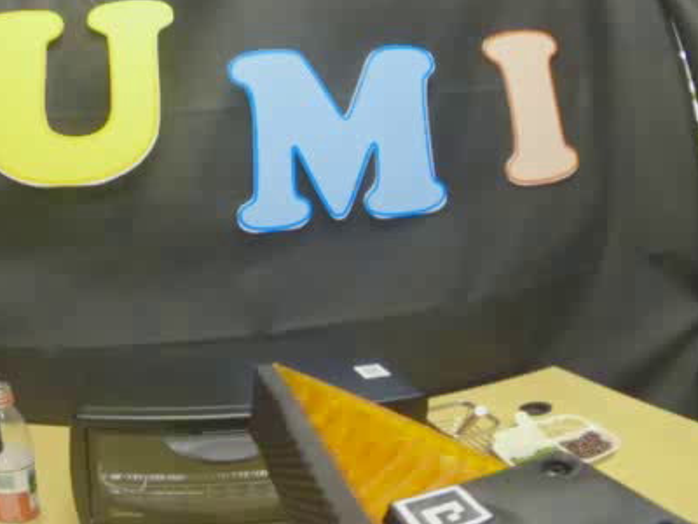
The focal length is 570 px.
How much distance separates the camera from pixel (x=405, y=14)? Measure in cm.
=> 94.8cm.
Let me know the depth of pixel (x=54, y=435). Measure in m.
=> 0.786m.
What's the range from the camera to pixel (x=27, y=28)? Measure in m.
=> 0.712m.
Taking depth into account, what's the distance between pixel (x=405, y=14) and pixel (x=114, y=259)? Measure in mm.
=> 711mm.
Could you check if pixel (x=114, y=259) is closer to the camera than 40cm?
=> No.
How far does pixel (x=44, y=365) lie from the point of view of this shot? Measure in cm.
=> 79.5cm.
